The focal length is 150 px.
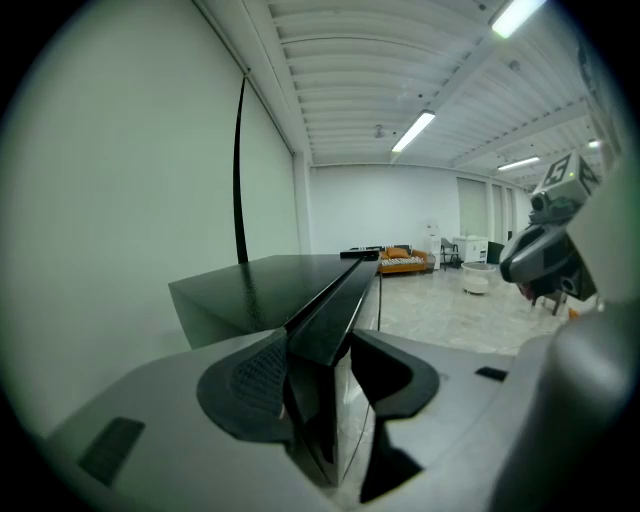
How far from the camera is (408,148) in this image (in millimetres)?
2783

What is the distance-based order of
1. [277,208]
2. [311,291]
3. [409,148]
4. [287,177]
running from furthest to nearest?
1. [409,148]
2. [287,177]
3. [277,208]
4. [311,291]

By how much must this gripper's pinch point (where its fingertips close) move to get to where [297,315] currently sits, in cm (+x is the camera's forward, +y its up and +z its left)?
(1.5, 0.3, 2.6)

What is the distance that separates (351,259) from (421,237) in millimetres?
4328

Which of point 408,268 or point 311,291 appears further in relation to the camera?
point 408,268

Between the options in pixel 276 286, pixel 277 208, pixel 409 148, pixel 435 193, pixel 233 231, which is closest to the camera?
pixel 276 286

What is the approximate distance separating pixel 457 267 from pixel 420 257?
1428 millimetres

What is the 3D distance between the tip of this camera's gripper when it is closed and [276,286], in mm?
95

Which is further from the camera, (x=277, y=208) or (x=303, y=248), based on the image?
(x=303, y=248)

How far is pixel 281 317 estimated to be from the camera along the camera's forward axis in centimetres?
12.2

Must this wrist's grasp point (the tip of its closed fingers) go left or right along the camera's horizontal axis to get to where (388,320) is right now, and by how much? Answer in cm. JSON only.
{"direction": "right", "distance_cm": 88.7}

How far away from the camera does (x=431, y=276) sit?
3056mm

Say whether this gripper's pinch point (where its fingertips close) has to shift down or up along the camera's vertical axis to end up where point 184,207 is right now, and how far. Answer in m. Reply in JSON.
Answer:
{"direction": "up", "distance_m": 0.272}

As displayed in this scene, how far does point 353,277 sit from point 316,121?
287.3cm

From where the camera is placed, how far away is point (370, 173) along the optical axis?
11.352 feet

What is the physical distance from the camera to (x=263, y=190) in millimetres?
1316

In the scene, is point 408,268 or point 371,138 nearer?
point 371,138

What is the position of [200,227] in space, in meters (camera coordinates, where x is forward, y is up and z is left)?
(0.620, 0.145, 0.576)

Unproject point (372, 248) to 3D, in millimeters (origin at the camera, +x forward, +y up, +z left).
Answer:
(3795, 228, -1387)

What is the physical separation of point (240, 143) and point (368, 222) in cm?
335.0

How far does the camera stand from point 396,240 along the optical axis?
3.719 metres

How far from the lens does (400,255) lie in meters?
3.441

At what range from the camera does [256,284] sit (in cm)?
19.4

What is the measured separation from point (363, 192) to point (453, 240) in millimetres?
3038

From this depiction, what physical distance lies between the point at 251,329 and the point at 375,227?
397.5 centimetres

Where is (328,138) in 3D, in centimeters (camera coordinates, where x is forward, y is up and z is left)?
(253.0, 234.3, -18.7)

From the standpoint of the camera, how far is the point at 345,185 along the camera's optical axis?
3.559m
